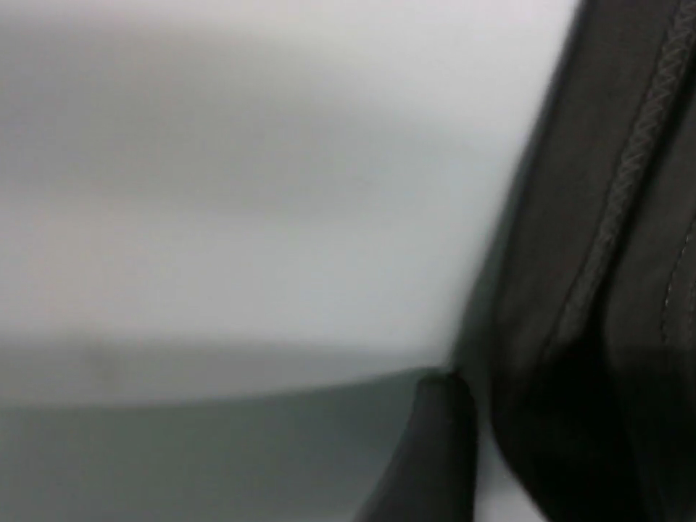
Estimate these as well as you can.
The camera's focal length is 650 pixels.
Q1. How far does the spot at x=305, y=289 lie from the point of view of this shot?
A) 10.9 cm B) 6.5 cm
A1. A)

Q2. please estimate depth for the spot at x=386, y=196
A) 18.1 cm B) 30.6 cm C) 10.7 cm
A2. C)

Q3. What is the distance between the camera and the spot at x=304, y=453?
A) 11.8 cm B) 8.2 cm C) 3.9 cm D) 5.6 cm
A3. A)

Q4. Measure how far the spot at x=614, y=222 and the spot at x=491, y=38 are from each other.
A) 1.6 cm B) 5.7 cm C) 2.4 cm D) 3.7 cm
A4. D)

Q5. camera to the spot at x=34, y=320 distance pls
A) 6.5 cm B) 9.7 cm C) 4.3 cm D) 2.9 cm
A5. B)

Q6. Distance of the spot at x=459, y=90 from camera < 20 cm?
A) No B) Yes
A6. B)

